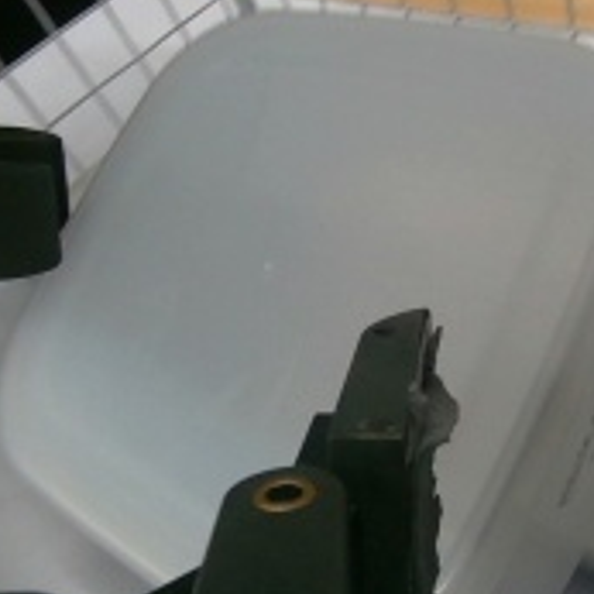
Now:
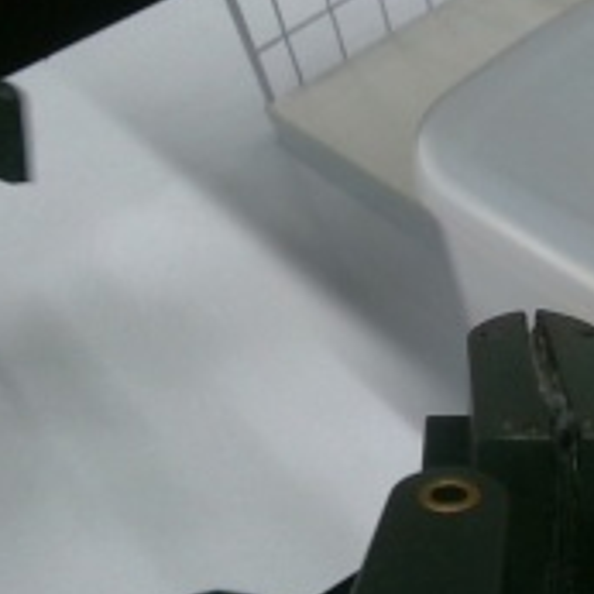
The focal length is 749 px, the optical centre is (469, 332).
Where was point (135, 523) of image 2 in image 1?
out of view
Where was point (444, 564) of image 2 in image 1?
on the gripper
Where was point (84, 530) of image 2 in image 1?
out of view
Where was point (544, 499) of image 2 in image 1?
on the gripper
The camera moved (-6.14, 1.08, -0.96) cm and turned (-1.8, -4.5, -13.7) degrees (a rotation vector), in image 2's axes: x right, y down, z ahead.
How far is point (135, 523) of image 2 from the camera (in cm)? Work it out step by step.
In image 1: out of view, so can't triangulate
Estimated depth ≈ 21.3 cm
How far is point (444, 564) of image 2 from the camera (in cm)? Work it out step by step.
In image 1: it moves with the camera, so can't triangulate
Estimated depth ≈ 6.1 cm
